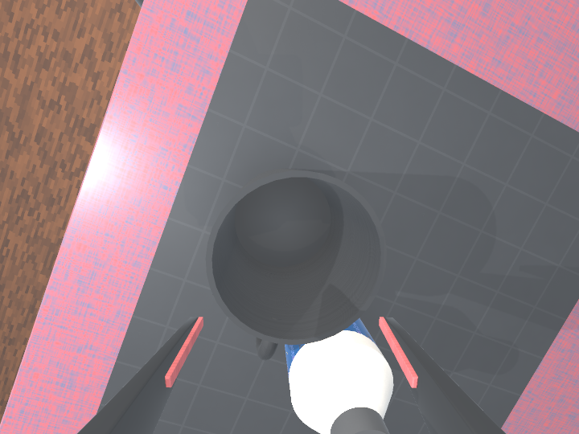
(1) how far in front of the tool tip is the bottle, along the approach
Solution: ~2.3 centimeters.
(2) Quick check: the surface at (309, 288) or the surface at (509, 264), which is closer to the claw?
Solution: The surface at (309, 288).
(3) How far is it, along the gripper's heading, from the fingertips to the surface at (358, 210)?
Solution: ~4.3 centimeters.
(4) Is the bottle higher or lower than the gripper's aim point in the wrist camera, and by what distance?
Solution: Down: 5.4 centimeters.
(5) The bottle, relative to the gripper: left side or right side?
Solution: Right.
